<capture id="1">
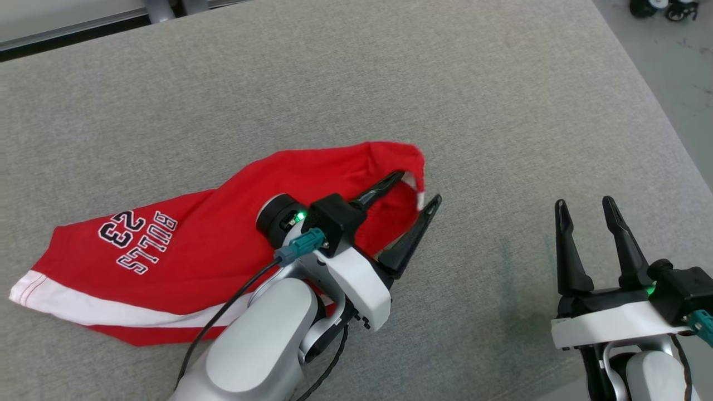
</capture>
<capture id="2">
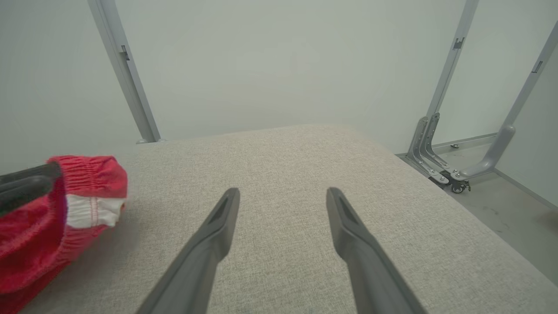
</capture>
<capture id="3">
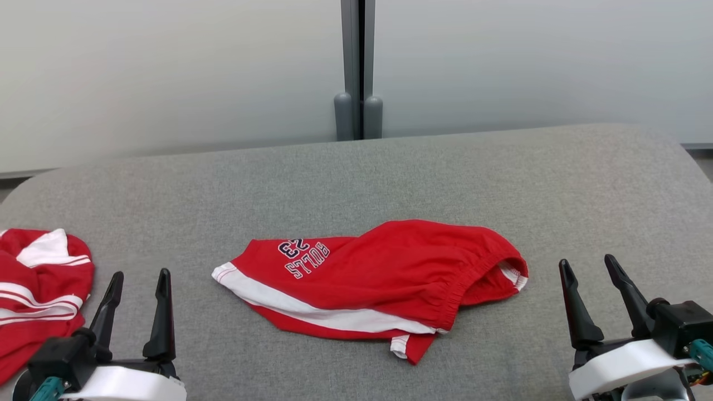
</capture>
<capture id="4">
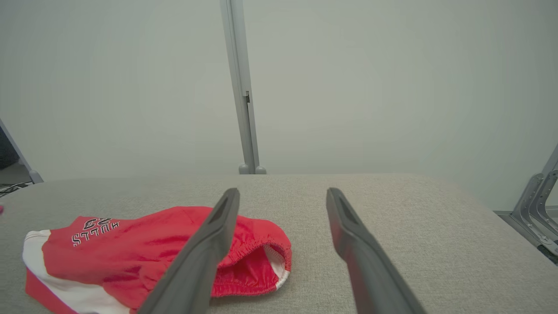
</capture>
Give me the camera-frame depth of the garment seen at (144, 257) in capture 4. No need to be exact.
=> The garment seen at (144, 257) in capture 4 sits about 22 centimetres away.
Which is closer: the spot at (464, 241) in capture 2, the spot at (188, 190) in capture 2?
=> The spot at (464, 241) in capture 2 is in front.
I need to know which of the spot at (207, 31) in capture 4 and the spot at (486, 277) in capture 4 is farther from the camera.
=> The spot at (207, 31) in capture 4 is further.
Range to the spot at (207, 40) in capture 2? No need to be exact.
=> Around 56 centimetres.
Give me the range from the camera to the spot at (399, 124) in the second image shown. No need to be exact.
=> The camera is 84 centimetres from the spot at (399, 124) in the second image shown.
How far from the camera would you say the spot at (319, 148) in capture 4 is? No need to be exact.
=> 75 centimetres or so.
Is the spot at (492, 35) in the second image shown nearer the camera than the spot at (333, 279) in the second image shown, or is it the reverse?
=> The spot at (333, 279) in the second image shown is in front.
